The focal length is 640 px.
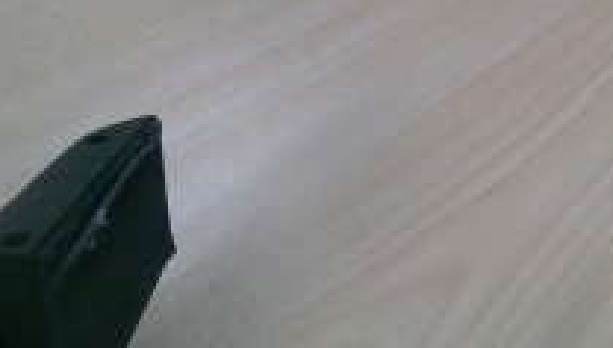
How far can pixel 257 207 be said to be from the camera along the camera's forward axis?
0.151m

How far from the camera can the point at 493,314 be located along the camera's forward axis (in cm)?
15.7

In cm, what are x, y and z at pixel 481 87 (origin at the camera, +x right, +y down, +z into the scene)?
(5.2, -2.6, 18.5)

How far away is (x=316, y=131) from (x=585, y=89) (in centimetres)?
9.3

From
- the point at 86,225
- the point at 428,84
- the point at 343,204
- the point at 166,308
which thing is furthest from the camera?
the point at 428,84

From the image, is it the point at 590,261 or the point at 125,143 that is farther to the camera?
the point at 590,261

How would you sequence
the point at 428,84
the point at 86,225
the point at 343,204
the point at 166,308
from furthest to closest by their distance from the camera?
the point at 428,84
the point at 343,204
the point at 166,308
the point at 86,225

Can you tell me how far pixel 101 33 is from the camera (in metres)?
0.159

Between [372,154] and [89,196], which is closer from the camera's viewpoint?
[89,196]

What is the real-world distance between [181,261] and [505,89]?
0.107m

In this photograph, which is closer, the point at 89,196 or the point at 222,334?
the point at 89,196

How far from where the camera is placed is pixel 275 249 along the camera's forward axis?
0.488ft

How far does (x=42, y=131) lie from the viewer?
0.145 meters

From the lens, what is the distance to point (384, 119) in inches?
6.74

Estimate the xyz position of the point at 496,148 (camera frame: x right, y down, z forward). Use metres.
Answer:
(0.053, -0.007, 0.177)

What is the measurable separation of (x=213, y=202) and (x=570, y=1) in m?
0.145

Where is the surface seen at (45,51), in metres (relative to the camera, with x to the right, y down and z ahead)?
(-0.062, -0.029, 0.153)

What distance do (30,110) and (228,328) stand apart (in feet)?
0.215

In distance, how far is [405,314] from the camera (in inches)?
5.94

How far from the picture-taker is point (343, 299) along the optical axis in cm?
14.8

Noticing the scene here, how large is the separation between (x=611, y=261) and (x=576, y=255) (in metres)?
0.011

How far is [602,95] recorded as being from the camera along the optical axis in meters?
0.197

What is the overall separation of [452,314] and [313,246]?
37 mm
